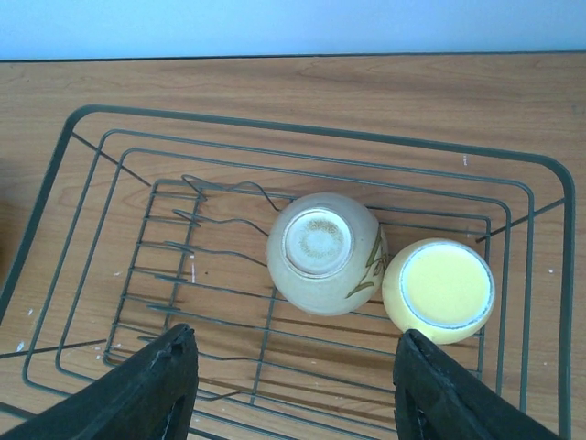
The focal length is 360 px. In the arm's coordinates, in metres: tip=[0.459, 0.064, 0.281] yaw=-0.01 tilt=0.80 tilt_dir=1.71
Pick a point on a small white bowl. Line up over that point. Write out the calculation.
Small white bowl: pixel (326, 247)
Spot straight below the gripper: (342, 333)
Offset right in the picture: about -0.007 m
Offset up in the picture: about 0.067 m
Picture right, in the arm's axes = (cos(yaw), sin(yaw)) = (cos(-0.01), sin(-0.01)) = (1.000, -0.010)
Picture up, in the arm's axes = (-sin(yaw), cos(yaw)) = (0.010, 1.000)
Move = offset right * picture right + offset up * picture up = -0.007 * (1.000, -0.010) + 0.067 * (0.010, 1.000) = (-0.006, 0.067) m
Target = tip + move = (0.459, 0.064) + (-0.006, 0.067) = (0.453, 0.131) m
Distance to move = sqrt((-0.006)^2 + 0.067^2) = 0.067 m
Lined up before the move (within 0.02 m)? 0.067 >= 0.02, so no
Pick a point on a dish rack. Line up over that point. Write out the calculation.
Dish rack: pixel (163, 228)
Spot straight below the gripper: (342, 333)
Offset right in the picture: about -0.198 m
Offset up in the picture: about 0.114 m
Picture right, in the arm's axes = (cos(yaw), sin(yaw)) = (cos(-0.01), sin(-0.01)) = (1.000, -0.010)
Picture up, in the arm's axes = (-sin(yaw), cos(yaw)) = (0.010, 1.000)
Move = offset right * picture right + offset up * picture up = -0.198 * (1.000, -0.010) + 0.114 * (0.010, 1.000) = (-0.197, 0.116) m
Target = tip + move = (0.459, 0.064) + (-0.197, 0.116) = (0.262, 0.180) m
Distance to move = sqrt((-0.197)^2 + 0.116^2) = 0.229 m
Lined up before the move (within 0.02 m)? 0.229 >= 0.02, so no
